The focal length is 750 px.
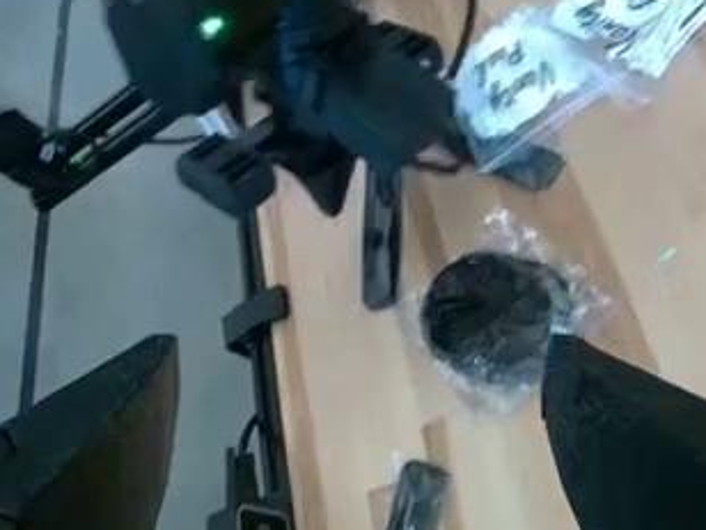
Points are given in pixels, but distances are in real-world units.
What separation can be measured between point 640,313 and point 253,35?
0.788ft

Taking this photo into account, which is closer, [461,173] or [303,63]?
[303,63]

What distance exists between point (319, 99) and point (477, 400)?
0.617 ft

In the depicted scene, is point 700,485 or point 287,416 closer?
point 700,485

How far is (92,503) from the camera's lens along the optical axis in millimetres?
73

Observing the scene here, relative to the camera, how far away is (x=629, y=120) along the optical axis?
441mm

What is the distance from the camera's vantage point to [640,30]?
441mm

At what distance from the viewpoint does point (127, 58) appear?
32.5cm

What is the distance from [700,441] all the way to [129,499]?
6.0 centimetres

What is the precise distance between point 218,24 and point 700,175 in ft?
0.87

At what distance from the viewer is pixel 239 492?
1.471 ft

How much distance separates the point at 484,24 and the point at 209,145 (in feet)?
0.78

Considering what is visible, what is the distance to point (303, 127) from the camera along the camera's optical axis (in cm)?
41.2

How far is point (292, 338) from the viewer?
52.1 centimetres

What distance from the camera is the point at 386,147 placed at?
1.250 feet

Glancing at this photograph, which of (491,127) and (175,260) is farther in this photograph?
(175,260)

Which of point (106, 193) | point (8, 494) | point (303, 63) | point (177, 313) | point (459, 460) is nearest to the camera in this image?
point (8, 494)

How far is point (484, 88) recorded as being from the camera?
18.67 inches

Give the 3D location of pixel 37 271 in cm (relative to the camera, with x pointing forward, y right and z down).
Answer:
(230.2, -100.9, 2.2)

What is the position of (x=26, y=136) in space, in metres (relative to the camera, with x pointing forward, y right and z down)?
(0.714, -0.327, -0.128)

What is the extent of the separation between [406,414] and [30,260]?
2.19 meters

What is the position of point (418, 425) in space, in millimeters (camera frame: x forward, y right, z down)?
(441, 37, 93)

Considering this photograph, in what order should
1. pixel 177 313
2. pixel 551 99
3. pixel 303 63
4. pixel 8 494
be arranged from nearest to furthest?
pixel 8 494 → pixel 303 63 → pixel 551 99 → pixel 177 313
